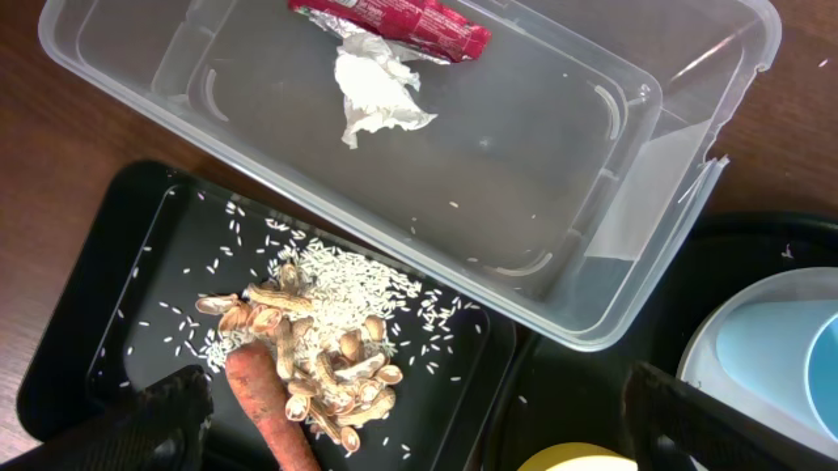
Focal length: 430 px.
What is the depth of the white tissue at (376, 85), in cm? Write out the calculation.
Real size: about 6.1 cm
Edges: (360, 33), (389, 127)
Size in the image = sqrt((389 - 360)^2 + (127 - 33)^2) = 98 px
Distance from the camera = focal length * real size / size in the image = 430 * 6.1 / 98 = 26.8 cm
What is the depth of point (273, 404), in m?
0.274
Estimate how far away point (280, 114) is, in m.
0.303
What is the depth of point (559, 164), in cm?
29.7
